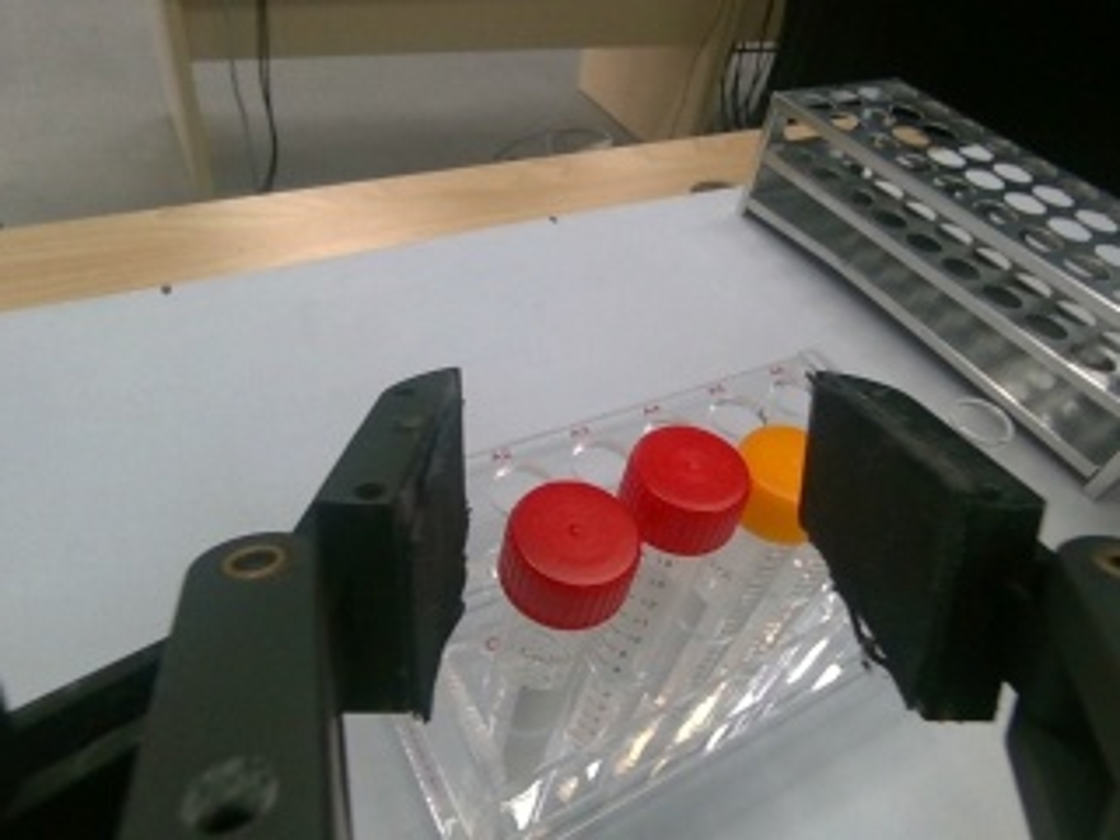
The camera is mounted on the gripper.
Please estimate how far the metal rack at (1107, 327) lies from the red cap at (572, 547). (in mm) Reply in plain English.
Between the metal rack at (1107, 327) and the red cap at (572, 547), the distance is 299 millimetres.

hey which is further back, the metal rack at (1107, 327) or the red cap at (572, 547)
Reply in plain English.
Of the metal rack at (1107, 327) and the red cap at (572, 547), the more distant from the viewpoint is the metal rack.

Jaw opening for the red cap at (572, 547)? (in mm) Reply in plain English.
The real-world width of the red cap at (572, 547) is close to 20 millimetres.

